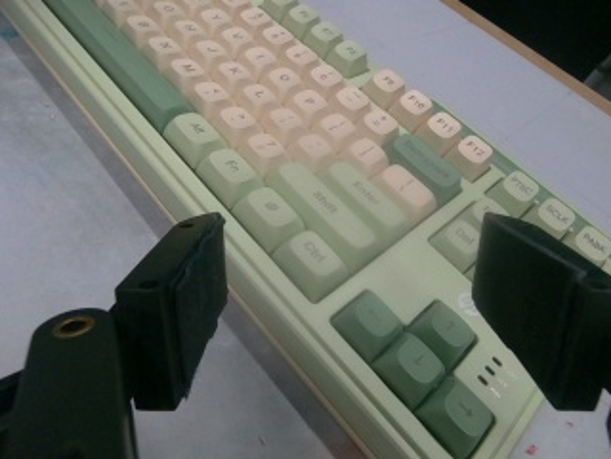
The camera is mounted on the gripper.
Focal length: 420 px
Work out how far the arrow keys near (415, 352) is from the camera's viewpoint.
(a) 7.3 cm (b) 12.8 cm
(b) 12.8 cm
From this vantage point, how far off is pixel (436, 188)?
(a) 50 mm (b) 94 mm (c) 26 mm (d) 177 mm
(d) 177 mm
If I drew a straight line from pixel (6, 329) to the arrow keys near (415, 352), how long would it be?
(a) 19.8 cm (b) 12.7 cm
(b) 12.7 cm
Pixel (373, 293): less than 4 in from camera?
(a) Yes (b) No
(b) No
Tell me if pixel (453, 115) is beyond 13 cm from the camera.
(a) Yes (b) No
(a) Yes
